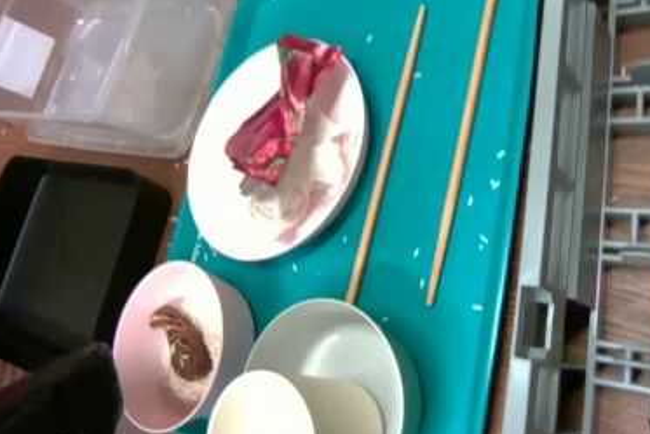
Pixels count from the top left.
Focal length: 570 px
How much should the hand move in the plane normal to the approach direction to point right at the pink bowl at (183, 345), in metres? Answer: left 0.15 metres, down 0.23 metres
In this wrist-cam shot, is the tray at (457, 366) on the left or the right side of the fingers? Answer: right
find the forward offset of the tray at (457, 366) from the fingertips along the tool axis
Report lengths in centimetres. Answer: 19 centimetres
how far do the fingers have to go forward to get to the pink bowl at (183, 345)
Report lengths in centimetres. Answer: 26 centimetres
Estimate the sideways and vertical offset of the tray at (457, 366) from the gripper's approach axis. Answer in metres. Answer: right 0.04 metres, down 0.18 metres
